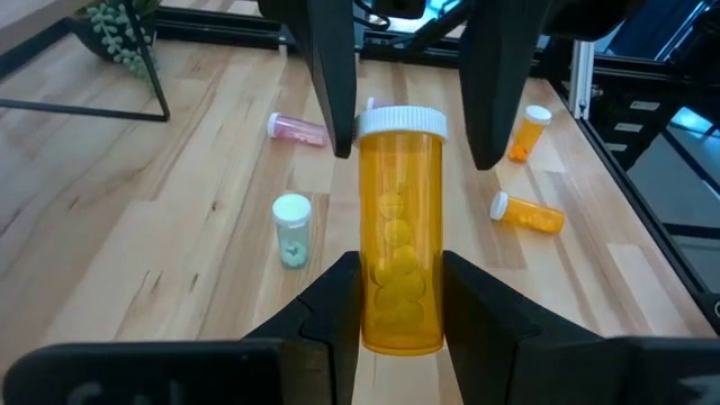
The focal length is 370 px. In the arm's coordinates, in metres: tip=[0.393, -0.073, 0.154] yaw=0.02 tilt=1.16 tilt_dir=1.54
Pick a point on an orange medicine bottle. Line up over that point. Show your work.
Orange medicine bottle: at (401, 225)
Spot straight below the gripper: (397, 269)
Offset right in the picture ≈ -0.003 m
Offset up in the picture ≈ -0.003 m
Picture right, in the arm's axes = (cos(yaw), sin(yaw)) = (cos(0.02), sin(0.02)) = (1.000, 0.020)
Picture up, in the arm's axes = (-sin(yaw), cos(yaw)) = (-0.020, 1.000)
Move = offset right * picture right + offset up * picture up = -0.003 * (1.000, 0.020) + (-0.003) * (-0.020, 1.000) = (-0.003, -0.003) m
New position = tip + move = (0.393, -0.073) + (-0.003, -0.003) = (0.390, -0.076) m
Length of the move = sqrt((-0.003)^2 + (-0.003)^2) = 0.004 m
Lined up before moving (within 0.02 m)? 0.004 < 0.02, so yes
